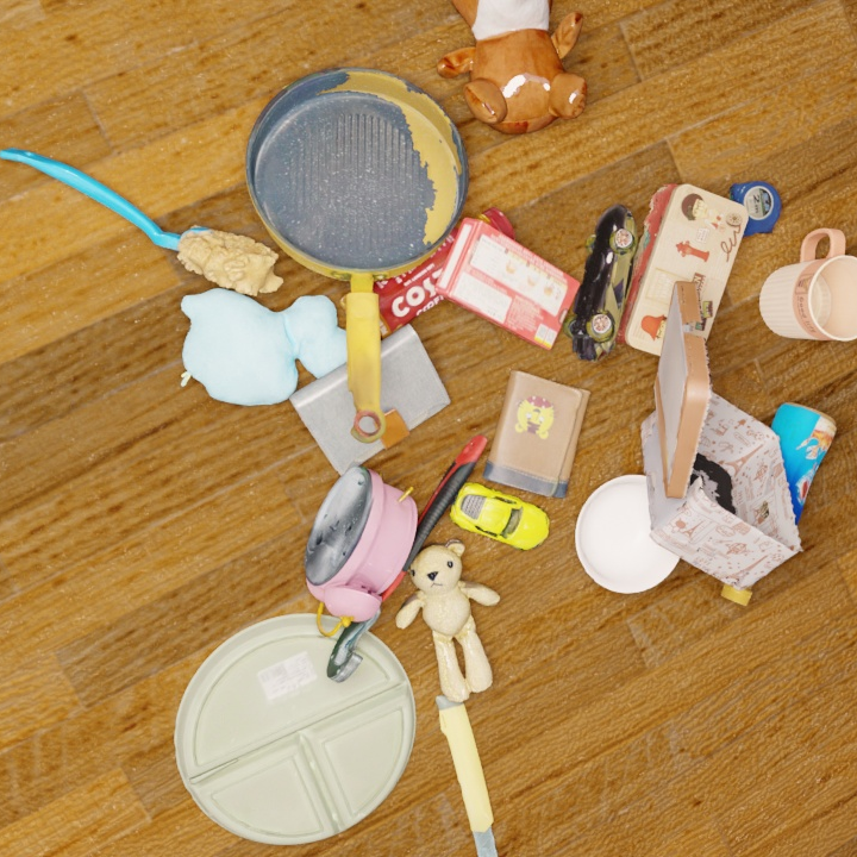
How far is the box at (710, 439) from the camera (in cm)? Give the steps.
Endpoints: (677, 281), (742, 590)
Actual span ~ 30.0 cm
Span in pixels = sqrt((742 - 677)**2 + (590 - 281)**2) = 316 px
Focal length ~ 1090 px
Distance = focal length * actual span / span in pixels = 1090 * 30.0 / 316 = 103.5 cm
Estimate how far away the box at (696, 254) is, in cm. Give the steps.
Endpoints: (705, 189), (651, 354)
Actual span ~ 17.6 cm
Span in pixels = sqrt((705 - 651)**2 + (354 - 189)**2) = 174 px
Distance = focal length * actual span / span in pixels = 1090 * 17.6 / 174 = 110.3 cm
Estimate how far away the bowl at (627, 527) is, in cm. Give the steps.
Endpoints: (600, 486), (643, 591)
Actual span ~ 11.6 cm
Span in pixels = sqrt((643 - 600)**2 + (591 - 486)**2) = 113 px
Distance = focal length * actual span / span in pixels = 1090 * 11.6 / 113 = 111.9 cm
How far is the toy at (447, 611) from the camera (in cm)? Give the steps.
Endpoints: (451, 539), (451, 702)
Actual span ~ 15.8 cm
Span in pixels = 702 - 539 = 163 px
Distance = focal length * actual span / span in pixels = 1090 * 15.8 / 163 = 105.7 cm
